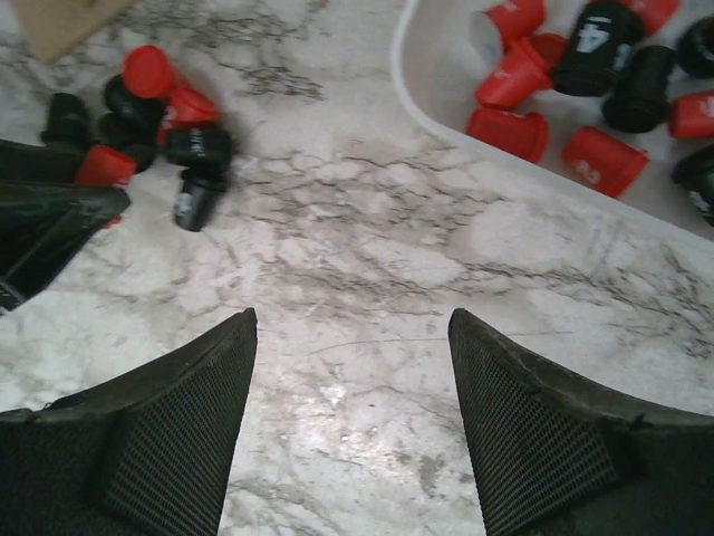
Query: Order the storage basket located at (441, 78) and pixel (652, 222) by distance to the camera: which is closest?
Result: pixel (652, 222)
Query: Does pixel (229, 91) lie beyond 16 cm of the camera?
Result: yes
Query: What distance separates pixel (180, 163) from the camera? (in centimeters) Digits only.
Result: 31.0
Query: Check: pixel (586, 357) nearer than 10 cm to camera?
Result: no
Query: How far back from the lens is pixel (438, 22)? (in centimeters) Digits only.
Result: 29.8
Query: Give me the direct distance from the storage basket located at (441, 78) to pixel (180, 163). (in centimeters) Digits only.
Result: 19.3
